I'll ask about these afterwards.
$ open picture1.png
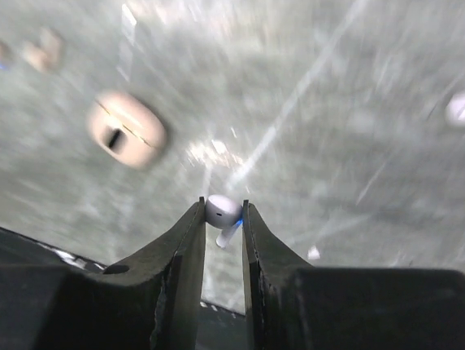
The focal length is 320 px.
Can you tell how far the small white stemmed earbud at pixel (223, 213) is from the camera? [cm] 13.3
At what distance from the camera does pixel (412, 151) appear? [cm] 20.7
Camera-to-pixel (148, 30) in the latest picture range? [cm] 23.0
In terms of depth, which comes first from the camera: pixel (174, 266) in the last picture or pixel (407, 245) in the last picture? pixel (174, 266) in the last picture
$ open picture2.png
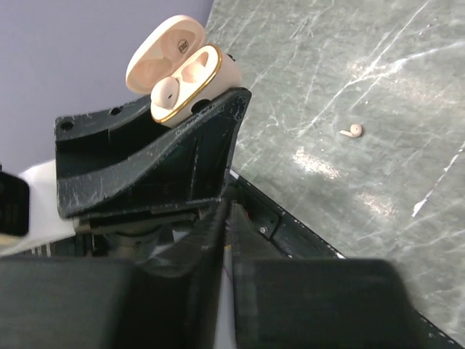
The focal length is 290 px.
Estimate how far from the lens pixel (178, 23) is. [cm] 14.0
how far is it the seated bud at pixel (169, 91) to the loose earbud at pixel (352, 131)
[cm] 31.3
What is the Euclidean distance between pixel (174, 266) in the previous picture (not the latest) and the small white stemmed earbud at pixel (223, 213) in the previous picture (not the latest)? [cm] 5.6
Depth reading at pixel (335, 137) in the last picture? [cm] 42.3
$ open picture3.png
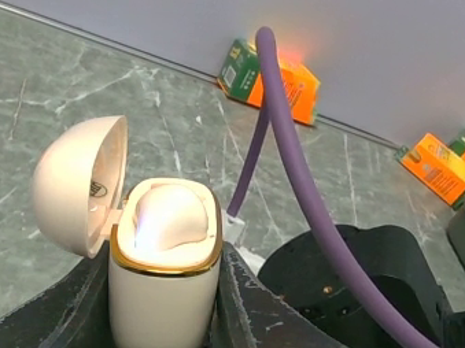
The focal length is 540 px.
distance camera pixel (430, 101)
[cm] 92.3
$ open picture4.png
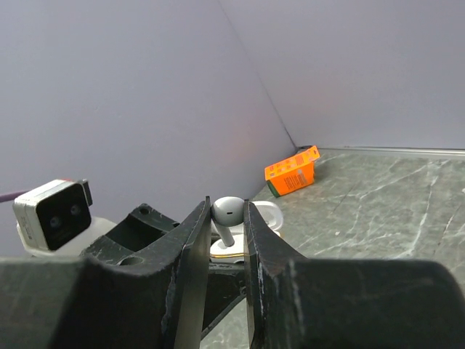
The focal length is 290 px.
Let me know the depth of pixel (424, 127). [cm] 67.0
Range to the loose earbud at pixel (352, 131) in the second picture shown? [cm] 39.7
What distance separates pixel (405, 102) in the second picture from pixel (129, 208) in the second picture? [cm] 35.6
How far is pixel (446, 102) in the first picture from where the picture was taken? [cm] 19.6
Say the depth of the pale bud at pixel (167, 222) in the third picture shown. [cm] 10.2
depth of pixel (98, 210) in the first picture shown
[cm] 28.0
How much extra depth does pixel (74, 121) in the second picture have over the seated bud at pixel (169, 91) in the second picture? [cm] 3.1
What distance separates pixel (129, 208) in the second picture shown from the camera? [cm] 17.4
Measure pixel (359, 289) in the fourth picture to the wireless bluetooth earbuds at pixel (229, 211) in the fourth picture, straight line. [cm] 11.9
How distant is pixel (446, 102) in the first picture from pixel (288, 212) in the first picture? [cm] 12.5
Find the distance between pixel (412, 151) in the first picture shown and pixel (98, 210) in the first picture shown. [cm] 25.0
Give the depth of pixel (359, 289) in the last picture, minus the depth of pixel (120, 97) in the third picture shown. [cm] -62.1
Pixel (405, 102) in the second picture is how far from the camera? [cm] 36.2
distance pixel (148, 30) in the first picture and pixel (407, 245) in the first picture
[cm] 24.0
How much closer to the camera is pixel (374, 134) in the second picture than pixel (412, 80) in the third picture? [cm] 50.1
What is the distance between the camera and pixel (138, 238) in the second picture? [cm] 23.1
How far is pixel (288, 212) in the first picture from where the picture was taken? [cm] 23.8
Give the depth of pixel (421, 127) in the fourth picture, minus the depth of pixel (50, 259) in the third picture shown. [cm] 23.1
